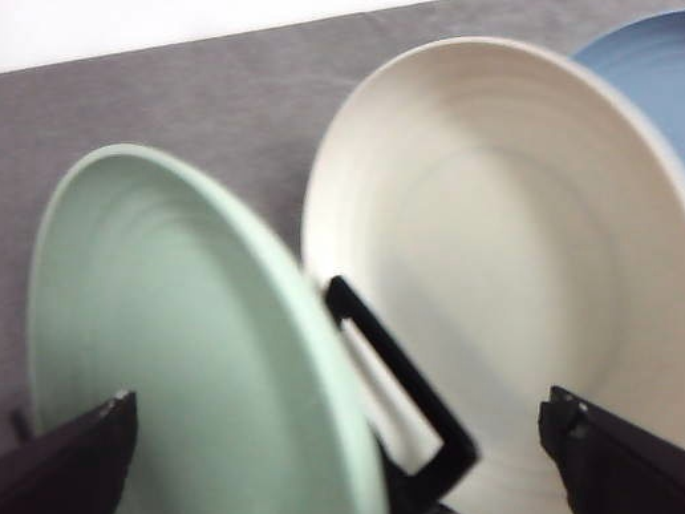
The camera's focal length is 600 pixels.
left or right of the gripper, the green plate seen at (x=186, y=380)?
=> Looks like left.
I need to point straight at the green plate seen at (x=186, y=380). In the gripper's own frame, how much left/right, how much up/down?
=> Go 0.056 metres to the left and 0.035 metres down.
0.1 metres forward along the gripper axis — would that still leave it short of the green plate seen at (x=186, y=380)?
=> No.
